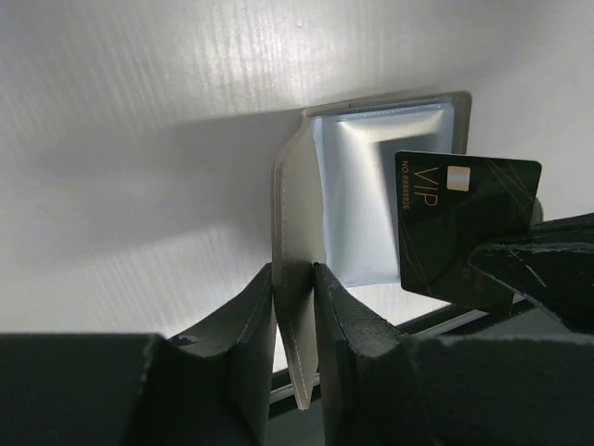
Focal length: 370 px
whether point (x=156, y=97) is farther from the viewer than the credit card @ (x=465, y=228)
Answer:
No
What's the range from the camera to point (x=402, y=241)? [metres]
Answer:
0.193 metres
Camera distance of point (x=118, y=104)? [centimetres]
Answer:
14.4 centimetres
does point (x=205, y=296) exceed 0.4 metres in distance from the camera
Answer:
No
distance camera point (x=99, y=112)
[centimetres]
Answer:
14.3 centimetres
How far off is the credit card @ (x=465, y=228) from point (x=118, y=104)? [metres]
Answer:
0.161 metres
